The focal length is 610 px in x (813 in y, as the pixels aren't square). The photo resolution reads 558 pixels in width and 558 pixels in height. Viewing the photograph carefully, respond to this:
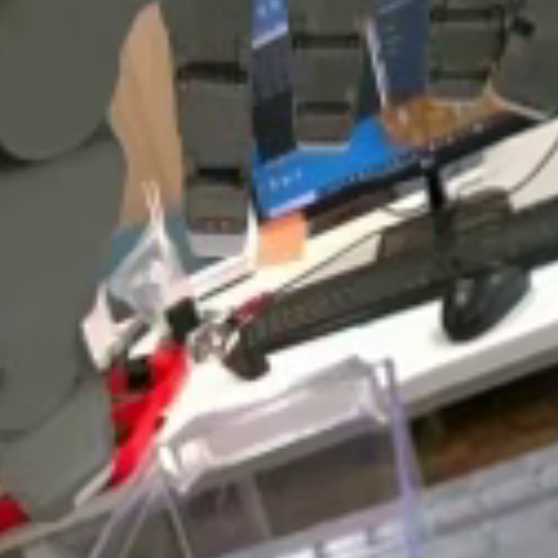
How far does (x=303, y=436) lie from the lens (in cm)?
24.9

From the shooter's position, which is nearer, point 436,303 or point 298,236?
point 436,303

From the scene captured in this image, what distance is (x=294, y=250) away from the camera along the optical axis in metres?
0.922

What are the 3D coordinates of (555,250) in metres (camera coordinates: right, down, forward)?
(0.300, -0.023, 0.650)

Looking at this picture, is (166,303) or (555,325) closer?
(555,325)

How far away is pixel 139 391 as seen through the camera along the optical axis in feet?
2.694

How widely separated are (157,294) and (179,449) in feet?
2.590

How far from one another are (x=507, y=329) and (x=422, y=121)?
394 mm

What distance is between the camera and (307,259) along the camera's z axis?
45.15 inches

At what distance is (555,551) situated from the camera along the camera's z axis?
8.55 inches

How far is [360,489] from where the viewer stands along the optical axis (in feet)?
0.846

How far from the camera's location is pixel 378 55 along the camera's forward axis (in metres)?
0.902

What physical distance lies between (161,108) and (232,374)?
209.7 cm

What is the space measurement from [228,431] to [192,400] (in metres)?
0.501

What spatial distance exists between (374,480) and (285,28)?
773 millimetres

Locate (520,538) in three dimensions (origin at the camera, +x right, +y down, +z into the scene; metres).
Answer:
(0.092, 0.075, 0.226)

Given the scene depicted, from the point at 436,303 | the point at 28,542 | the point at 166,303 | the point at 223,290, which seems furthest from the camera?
the point at 223,290

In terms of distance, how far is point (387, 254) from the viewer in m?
0.900

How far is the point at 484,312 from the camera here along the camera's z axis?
56.4 centimetres

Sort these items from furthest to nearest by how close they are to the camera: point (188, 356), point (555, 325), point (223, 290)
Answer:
point (223, 290)
point (188, 356)
point (555, 325)

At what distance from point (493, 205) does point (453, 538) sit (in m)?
0.704

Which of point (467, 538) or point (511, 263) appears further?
point (511, 263)

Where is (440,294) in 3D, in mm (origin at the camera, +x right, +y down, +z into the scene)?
(186, 14, 694)
